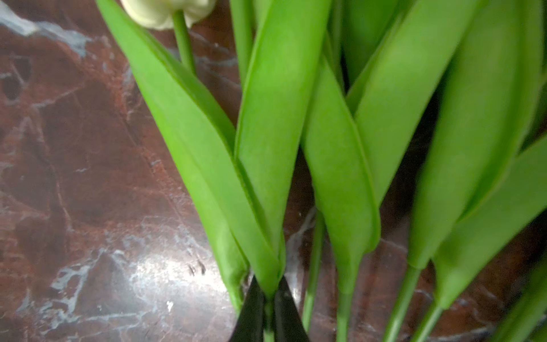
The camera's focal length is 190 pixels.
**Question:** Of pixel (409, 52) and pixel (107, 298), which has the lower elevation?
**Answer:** It's pixel (107, 298).

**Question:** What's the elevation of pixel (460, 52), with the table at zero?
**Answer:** Its height is 26 millimeters.

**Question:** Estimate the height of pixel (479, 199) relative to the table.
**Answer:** Its height is 20 millimeters.

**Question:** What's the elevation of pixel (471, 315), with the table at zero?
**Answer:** Its height is 0 millimeters.

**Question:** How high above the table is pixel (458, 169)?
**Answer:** Its height is 21 millimeters.

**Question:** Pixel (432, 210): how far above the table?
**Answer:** Its height is 18 millimeters.

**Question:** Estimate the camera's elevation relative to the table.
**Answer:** The camera is at 92 millimeters.

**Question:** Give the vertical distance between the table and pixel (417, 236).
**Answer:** Its height is 16 millimeters.

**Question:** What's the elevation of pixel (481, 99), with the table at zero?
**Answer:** It's 26 millimeters up.

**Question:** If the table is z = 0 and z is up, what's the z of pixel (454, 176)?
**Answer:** Its height is 21 millimeters.

